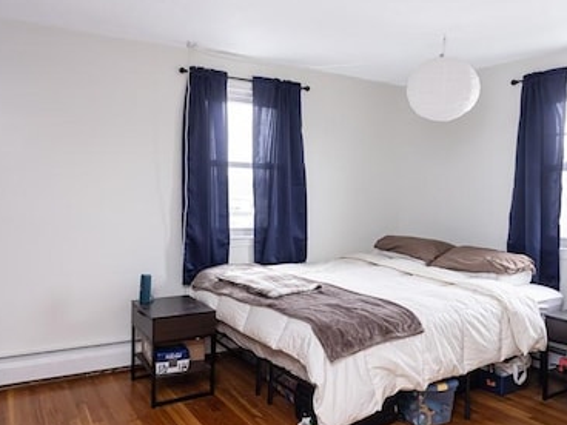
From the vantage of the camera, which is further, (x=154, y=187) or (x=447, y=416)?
(x=154, y=187)

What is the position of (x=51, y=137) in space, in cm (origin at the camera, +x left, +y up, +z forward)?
(162, 52, 306)

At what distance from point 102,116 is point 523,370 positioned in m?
3.48

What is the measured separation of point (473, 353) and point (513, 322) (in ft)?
1.33

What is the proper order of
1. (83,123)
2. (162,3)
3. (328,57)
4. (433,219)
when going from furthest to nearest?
1. (433,219)
2. (328,57)
3. (83,123)
4. (162,3)

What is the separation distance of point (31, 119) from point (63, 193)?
1.79ft

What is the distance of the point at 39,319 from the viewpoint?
10.1 feet

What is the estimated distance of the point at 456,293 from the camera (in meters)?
3.10

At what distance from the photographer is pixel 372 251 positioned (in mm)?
4708

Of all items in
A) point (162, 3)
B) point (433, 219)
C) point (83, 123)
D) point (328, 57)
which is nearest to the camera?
point (162, 3)

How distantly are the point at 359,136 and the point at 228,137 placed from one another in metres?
1.50

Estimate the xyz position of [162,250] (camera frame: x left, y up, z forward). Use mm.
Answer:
(959, -291, 3543)

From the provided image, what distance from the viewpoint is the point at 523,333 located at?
303 centimetres

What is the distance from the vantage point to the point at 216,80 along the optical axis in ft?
11.9

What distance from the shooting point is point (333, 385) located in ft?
7.45

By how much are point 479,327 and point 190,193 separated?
86.0 inches

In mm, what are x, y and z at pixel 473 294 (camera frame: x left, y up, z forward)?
(-1219, -528, 3104)

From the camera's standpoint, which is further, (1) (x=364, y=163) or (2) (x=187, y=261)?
(1) (x=364, y=163)

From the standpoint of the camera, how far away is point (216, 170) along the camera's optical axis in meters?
3.67

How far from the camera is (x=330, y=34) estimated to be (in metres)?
3.29

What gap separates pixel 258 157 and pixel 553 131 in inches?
91.0

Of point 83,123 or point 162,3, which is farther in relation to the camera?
point 83,123

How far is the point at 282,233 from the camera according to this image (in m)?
4.07
